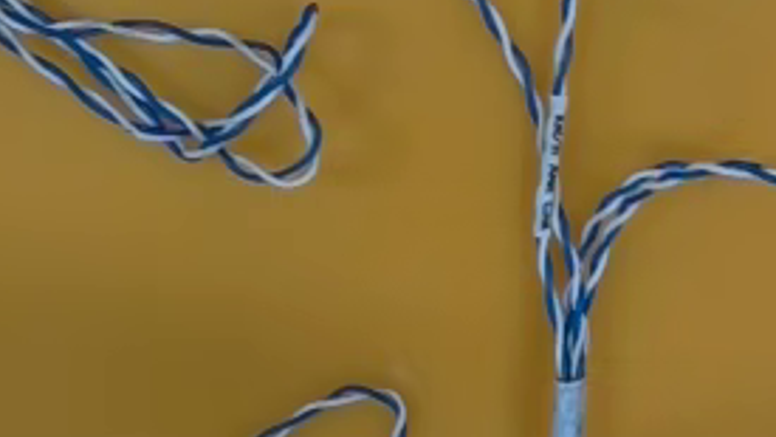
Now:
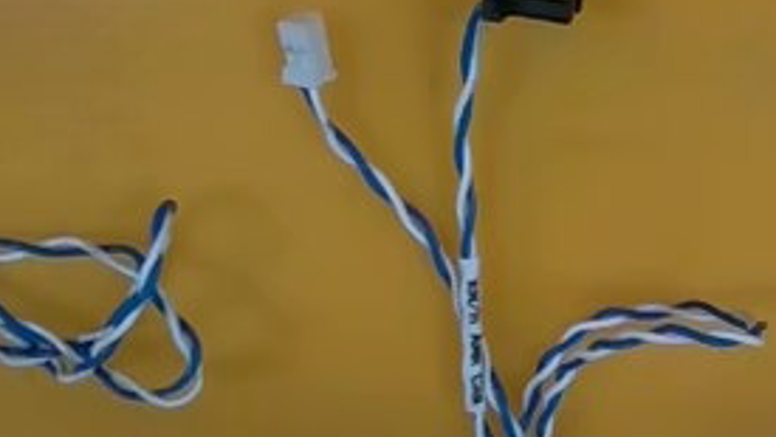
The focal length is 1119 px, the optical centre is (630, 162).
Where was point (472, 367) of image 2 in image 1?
[546, 195]
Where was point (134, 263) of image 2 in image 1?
[271, 59]
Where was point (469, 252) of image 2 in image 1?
[560, 90]
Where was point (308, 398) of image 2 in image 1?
[395, 208]
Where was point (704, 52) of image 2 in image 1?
out of view
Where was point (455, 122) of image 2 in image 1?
out of view
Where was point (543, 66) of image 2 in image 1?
out of view
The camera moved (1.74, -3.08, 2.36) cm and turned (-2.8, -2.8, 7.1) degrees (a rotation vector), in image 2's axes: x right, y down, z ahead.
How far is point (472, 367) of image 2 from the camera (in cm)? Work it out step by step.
Match in image 1: (546, 195)
Lens distortion: small
With the camera's turn undone = (546, 195) rotated by (2.8, 2.8, -7.1) degrees = (602, 147)
Shift in y = 147 - 367 = -220 px
Pixels from centre = 147 - 162 = -15 px
Depth = (focal length × move down - pixels from centre × move ahead) / shift = (1119 × (-3.08) - (-15) × 2.36) / (-220) = (-3446.52 - (-35.4)) / (-220) = -3411.12 / (-220) = 15.5 cm
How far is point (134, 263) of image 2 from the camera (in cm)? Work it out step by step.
Match in image 1: (271, 59)
Lens distortion: small
With the camera's turn undone = (271, 59) rotated by (2.8, 2.8, -7.1) degrees = (316, 47)
Shift in y = 47 - 263 = -216 px
Pixels from centre = 47 - 162 = -115 px
Depth = (focal length × move down - pixels from centre × move ahead) / shift = (1119 × (-3.08) - (-115) × 2.36) / (-216) = (-3446.52 - (-271.4)) / (-216) = -3175.12 / (-216) = 14.7 cm
